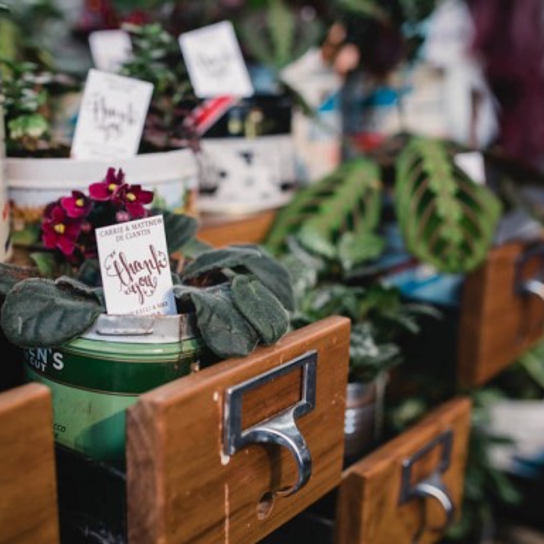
Question: Of the handwritten card near <136, 268> and pixel <106, 112>, which sits deeper in the scene?
[A] pixel <106, 112> [B] the handwritten card near <136, 268>
Answer: A

Question: So how far away from us is the green tin can near <111, 376> in this picture?
[A] 0.270 metres [B] 0.677 metres [C] 0.427 metres [D] 1.073 metres
Answer: B

Question: Depth-wise, pixel <271, 463> or pixel <446, 316>: which comes first?
[A] pixel <446, 316> [B] pixel <271, 463>
Answer: B

Question: Depth to the screw on metal plate near <276, 422>, please.
[A] 0.680 metres [B] 0.320 metres
Answer: A

Question: Depth reading at pixel <432, 363>?
[A] 1.749 metres [B] 2.984 metres [C] 1.026 metres
Answer: C

